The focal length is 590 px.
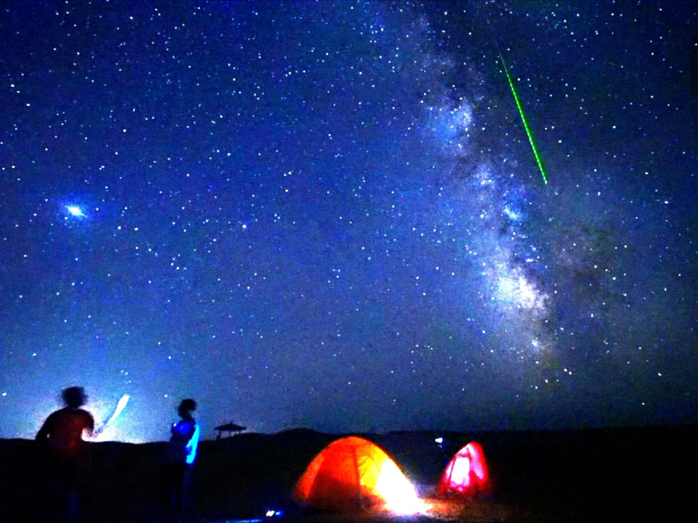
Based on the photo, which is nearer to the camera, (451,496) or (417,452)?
(451,496)

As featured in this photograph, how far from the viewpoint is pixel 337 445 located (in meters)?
13.6

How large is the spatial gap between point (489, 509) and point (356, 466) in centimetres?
322

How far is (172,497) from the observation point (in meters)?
9.02

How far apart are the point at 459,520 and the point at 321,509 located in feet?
9.78

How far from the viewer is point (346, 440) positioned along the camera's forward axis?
13817mm

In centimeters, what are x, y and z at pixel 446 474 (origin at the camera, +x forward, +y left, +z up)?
(1544, -257, -562)

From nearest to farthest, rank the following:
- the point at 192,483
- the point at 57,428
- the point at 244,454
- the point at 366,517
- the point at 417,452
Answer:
1. the point at 57,428
2. the point at 366,517
3. the point at 192,483
4. the point at 244,454
5. the point at 417,452

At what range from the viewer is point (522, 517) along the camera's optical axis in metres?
12.1

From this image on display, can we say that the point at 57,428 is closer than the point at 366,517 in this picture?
Yes

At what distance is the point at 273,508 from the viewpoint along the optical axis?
13599mm

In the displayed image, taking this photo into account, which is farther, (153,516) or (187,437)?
(153,516)

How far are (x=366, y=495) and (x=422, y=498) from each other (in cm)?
251

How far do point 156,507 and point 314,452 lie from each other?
794 inches

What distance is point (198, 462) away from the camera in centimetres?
2674

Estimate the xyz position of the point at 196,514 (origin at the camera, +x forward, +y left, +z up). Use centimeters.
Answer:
(1319, 341, -566)

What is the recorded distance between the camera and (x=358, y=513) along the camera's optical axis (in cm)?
1234

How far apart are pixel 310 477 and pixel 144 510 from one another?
14.0 feet

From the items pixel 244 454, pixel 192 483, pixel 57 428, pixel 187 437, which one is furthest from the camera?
pixel 244 454

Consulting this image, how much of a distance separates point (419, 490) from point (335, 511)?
4824mm

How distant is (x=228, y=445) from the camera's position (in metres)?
37.8

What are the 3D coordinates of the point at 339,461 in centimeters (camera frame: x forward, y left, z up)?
(1316, 21, -447)

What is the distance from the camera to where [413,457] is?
3546 cm
